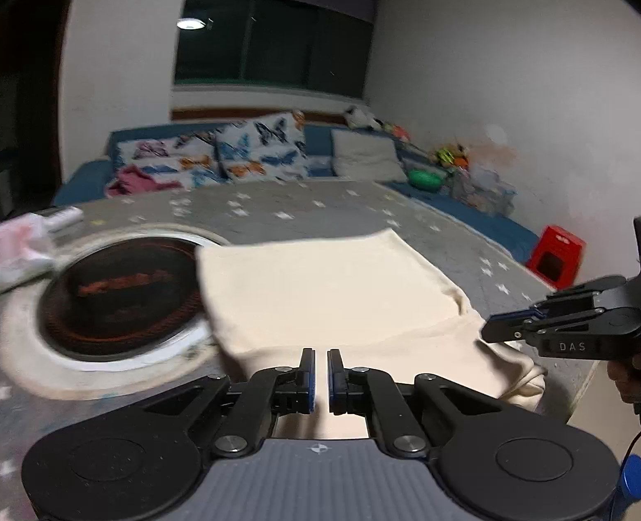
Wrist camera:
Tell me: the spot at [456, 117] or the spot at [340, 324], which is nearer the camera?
The spot at [340, 324].

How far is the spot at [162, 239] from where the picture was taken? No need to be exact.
Approximately 0.39 metres.

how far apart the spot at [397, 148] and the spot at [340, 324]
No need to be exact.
Approximately 2.56 metres.

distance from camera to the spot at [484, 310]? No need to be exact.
Approximately 0.33 metres.

